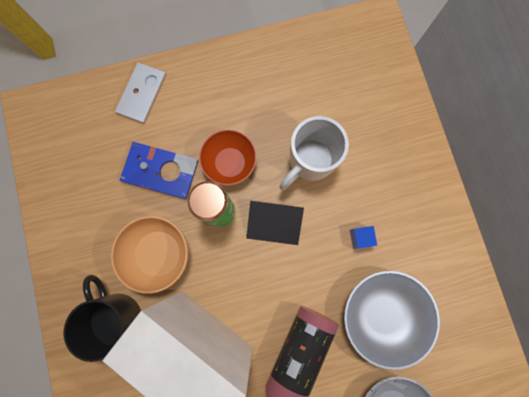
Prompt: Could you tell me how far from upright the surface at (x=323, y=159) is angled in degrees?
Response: 90

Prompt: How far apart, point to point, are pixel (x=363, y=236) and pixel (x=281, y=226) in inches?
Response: 5.1

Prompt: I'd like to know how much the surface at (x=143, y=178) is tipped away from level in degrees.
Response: 0

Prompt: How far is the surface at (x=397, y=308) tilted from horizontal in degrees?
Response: 0

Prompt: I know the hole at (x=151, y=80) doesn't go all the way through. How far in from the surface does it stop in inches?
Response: 0.3

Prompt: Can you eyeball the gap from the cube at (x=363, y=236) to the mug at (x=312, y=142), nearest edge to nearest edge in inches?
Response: 3.7

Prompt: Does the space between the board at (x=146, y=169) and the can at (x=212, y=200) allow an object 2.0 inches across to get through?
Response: nope

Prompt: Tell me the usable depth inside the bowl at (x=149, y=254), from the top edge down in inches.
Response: 1.6

